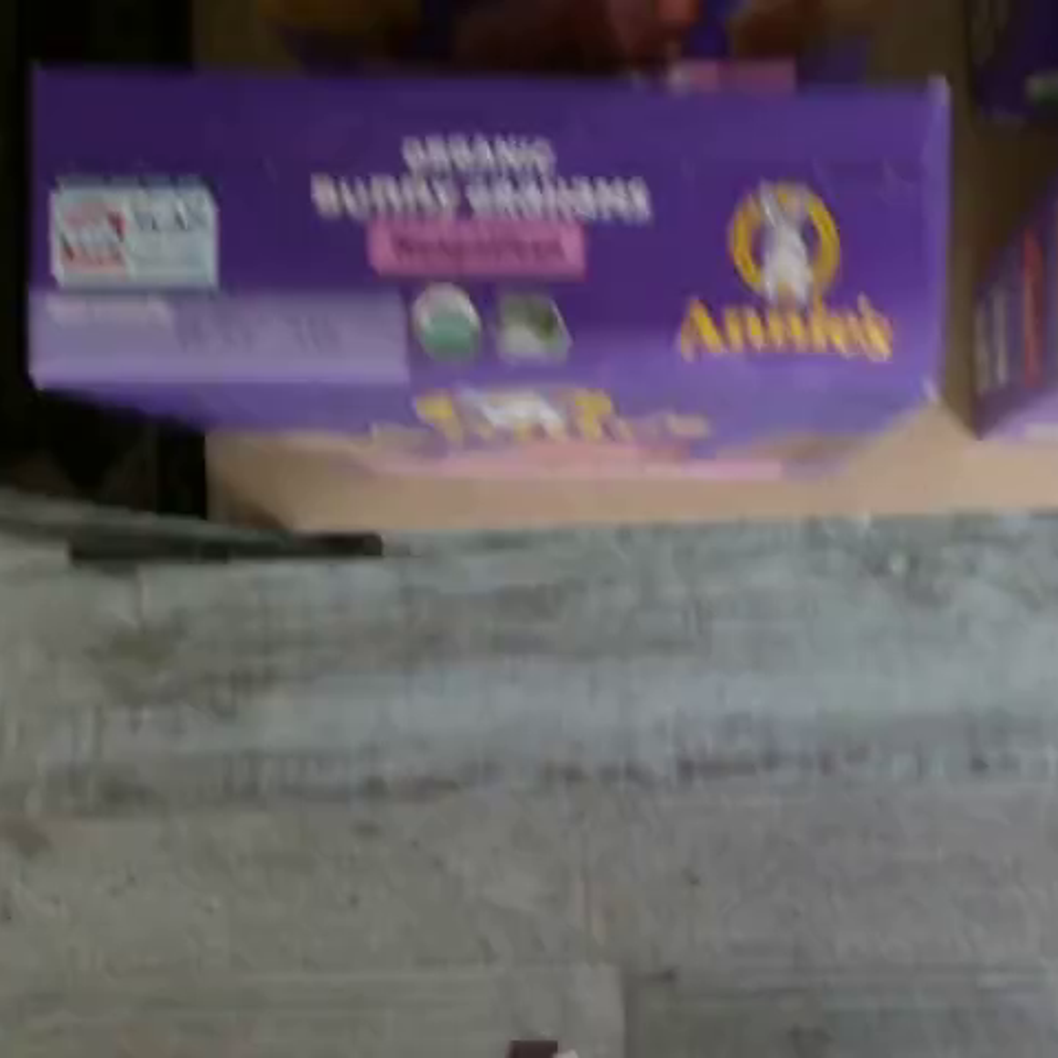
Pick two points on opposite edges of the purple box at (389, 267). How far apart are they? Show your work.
Actual size ≈ 13.5 cm
Endpoints: (34, 264), (944, 274)
Size in the image = √((944 - 34)² + (274 - 264)²) = 910 px
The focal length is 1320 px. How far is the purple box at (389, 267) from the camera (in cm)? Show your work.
Depth = focal length · actual size / size in the image = 1320 · 13.5 / 910 = 19.6 cm
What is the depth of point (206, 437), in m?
0.404
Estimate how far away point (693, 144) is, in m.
0.195
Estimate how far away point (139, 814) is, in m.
0.475
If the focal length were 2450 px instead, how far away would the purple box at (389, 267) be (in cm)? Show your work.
Depth = focal length · actual size / size in the image = 2450 · 13.5 / 910 = 36.3 cm
